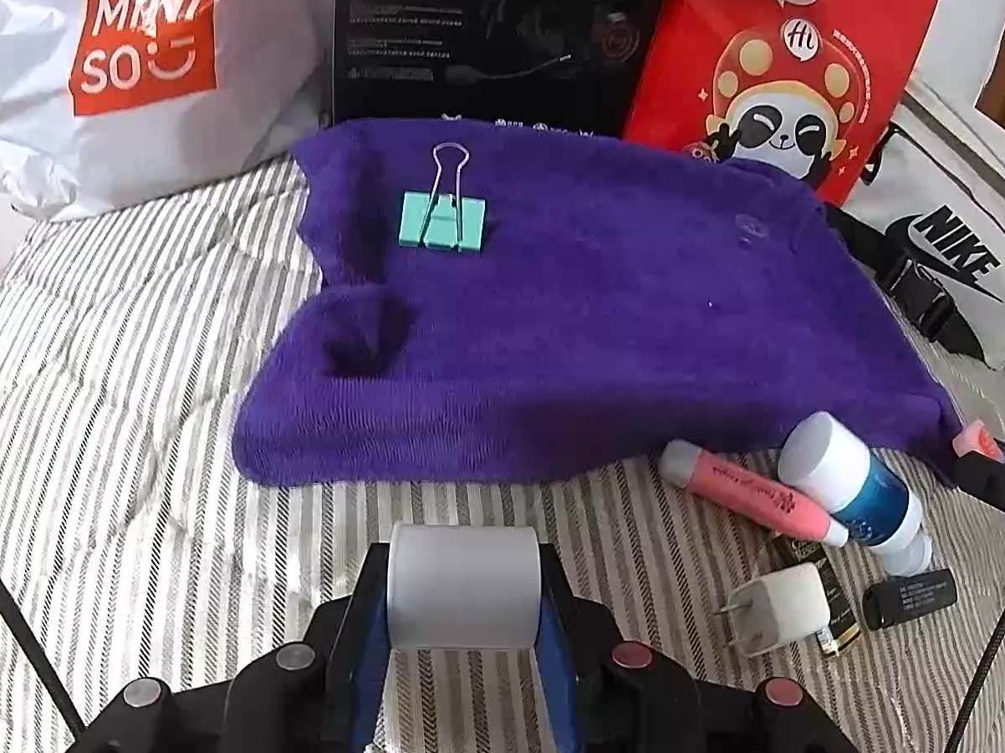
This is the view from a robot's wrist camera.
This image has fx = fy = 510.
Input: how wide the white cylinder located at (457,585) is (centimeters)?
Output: The true width of the white cylinder located at (457,585) is 3 centimeters.
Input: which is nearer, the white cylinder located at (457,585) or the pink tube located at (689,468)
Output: The nearer to the camera, of the white cylinder located at (457,585) and the pink tube located at (689,468), is the white cylinder.
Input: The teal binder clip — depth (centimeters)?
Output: From where the picture was taken, the teal binder clip is about 24 centimeters away.
